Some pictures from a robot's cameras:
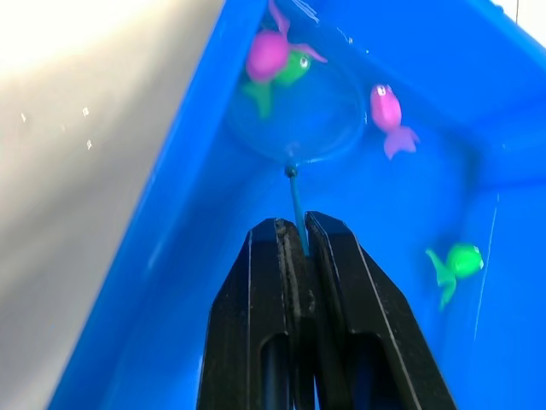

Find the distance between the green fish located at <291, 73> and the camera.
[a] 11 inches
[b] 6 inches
[b] 6 inches
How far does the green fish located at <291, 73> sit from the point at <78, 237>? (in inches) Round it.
5 inches
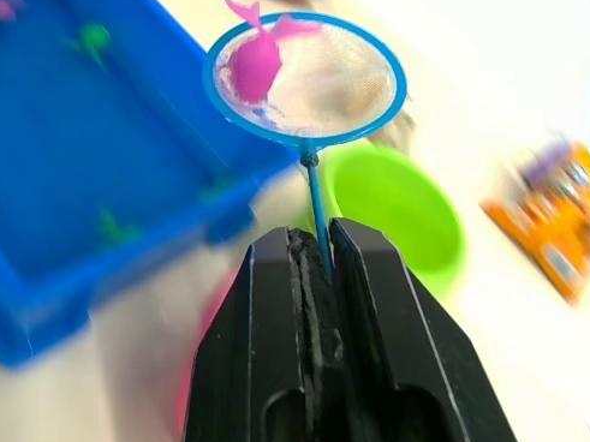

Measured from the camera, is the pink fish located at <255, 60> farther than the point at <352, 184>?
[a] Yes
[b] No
[b] No
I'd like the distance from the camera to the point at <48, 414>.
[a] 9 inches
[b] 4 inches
[a] 9 inches
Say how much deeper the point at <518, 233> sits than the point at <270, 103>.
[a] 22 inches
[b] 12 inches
[b] 12 inches
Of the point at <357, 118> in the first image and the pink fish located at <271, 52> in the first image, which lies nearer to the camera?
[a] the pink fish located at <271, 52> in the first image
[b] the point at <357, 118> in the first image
[a] the pink fish located at <271, 52> in the first image
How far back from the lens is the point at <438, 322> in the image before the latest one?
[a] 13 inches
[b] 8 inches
[b] 8 inches
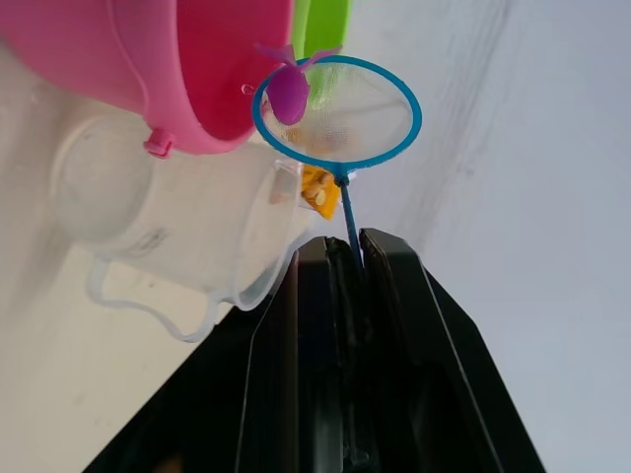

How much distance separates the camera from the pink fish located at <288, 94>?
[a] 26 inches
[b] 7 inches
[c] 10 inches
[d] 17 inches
[b] 7 inches
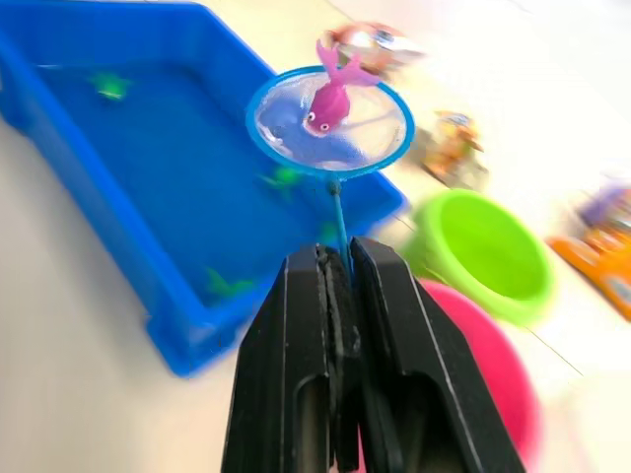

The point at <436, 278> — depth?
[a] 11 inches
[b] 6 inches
[a] 11 inches
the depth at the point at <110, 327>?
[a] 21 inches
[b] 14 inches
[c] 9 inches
[c] 9 inches
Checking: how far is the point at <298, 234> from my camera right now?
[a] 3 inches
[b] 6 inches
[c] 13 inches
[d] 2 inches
[c] 13 inches
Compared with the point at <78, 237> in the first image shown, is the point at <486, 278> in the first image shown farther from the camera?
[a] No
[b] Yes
[b] Yes
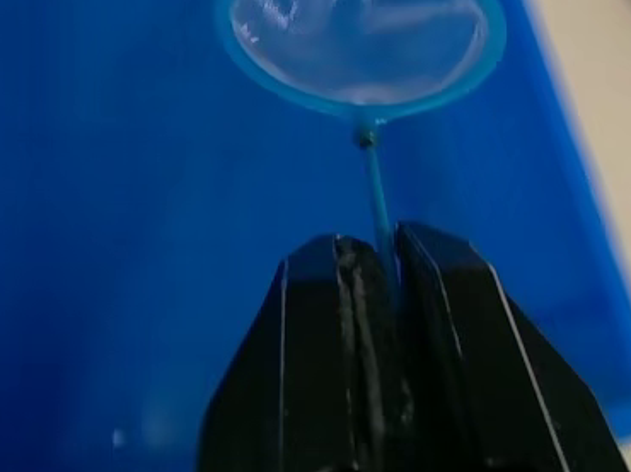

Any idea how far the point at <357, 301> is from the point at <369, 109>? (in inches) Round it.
4 inches
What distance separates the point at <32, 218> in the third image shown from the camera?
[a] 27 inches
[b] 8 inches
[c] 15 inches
[b] 8 inches
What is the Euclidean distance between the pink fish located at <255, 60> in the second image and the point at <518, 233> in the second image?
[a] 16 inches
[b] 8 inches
[a] 16 inches
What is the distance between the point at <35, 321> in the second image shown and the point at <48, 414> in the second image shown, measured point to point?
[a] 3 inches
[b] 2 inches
[b] 2 inches
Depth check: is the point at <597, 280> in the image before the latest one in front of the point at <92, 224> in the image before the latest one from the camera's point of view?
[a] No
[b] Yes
[a] No
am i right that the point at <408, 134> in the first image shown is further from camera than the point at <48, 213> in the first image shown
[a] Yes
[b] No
[a] Yes
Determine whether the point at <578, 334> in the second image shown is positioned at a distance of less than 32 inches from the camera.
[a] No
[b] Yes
[b] Yes
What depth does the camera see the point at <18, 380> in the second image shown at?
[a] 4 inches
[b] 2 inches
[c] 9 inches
[c] 9 inches
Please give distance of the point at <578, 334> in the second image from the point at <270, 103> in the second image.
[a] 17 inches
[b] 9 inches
[a] 17 inches
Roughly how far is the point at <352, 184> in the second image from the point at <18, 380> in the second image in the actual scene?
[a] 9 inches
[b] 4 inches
[a] 9 inches
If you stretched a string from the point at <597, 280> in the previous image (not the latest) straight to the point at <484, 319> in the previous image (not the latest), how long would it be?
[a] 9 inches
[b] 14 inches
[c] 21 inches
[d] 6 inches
[b] 14 inches
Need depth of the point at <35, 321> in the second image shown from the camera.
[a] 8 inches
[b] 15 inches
[a] 8 inches
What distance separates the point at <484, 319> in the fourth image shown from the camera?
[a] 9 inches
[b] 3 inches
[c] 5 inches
[a] 9 inches
